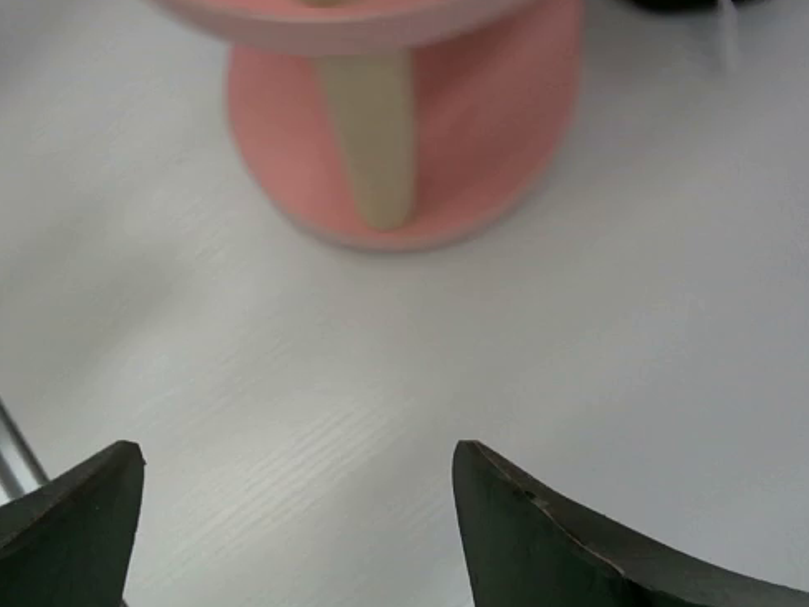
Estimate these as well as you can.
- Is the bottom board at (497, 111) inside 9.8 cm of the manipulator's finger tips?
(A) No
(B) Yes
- A
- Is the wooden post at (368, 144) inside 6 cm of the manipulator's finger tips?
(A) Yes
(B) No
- B
